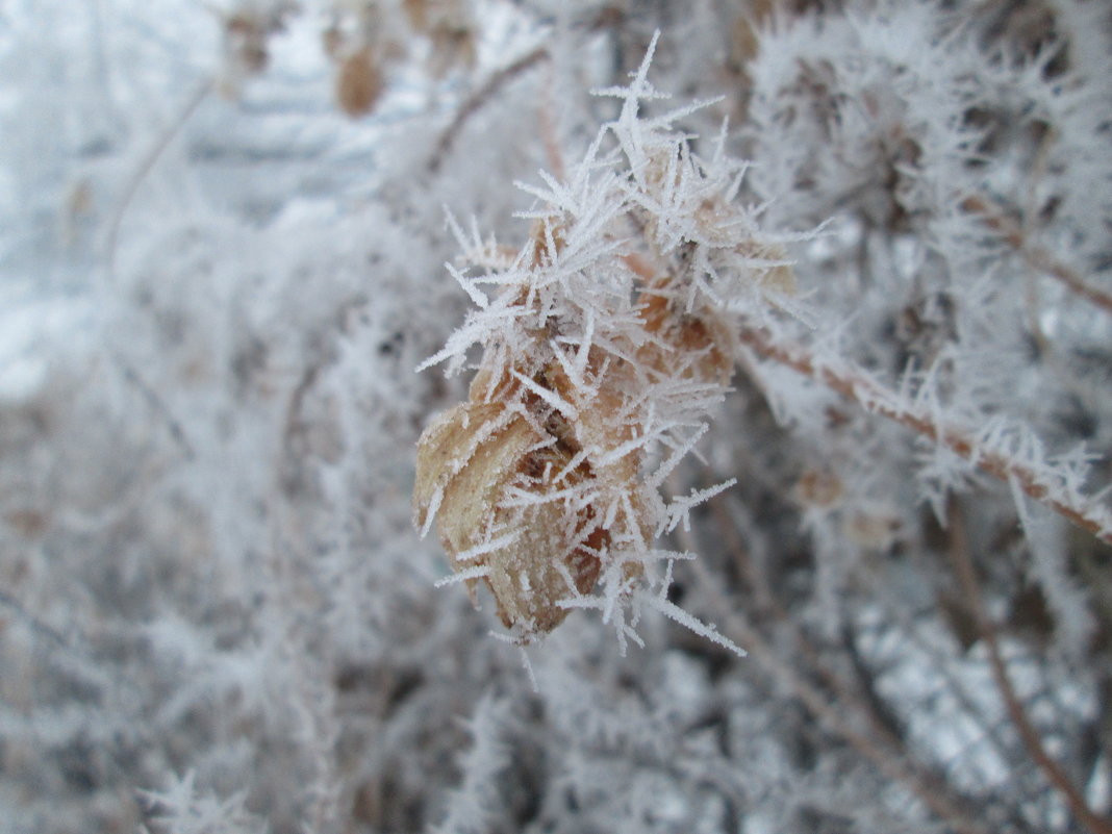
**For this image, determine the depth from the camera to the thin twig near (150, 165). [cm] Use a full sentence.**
In camera coordinates, the thin twig near (150, 165) has a depth of 20.5 cm.

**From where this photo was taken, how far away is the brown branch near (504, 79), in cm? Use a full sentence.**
Relative to the camera, the brown branch near (504, 79) sits at a depth of 16.4 cm.

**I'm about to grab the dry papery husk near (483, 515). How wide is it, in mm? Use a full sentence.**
The span of the dry papery husk near (483, 515) from edge to edge is 15 mm.

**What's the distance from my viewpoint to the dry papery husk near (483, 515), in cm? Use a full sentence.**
The dry papery husk near (483, 515) sits 7.5 cm from the camera.

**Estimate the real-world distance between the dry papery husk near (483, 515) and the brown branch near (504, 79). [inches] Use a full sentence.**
Taking depth into account, the dry papery husk near (483, 515) and the brown branch near (504, 79) are 4.6 in apart.

